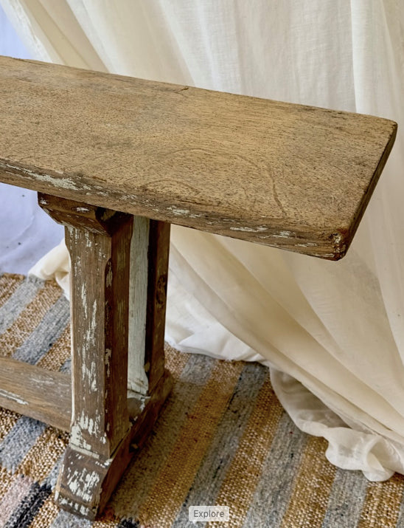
The bench foot located at (104,470) or point (233,223): which one is farther away from the camera?
=> bench foot located at (104,470)
How much distance lies between point (185,358) and the bench foot located at (104,470), point to point, in feet? Round it. Digits only.
=> 1
In this image, which is closer: point (185,358) or point (273,62)?
=> point (273,62)
Hey, which is nearer the camera, point (250,438) or the bench leg located at (110,343)?
=> bench leg located at (110,343)
need distance point (250,438) to the bench leg located at (110,343)
Measure in feet. Round it. Digits only.
=> 1
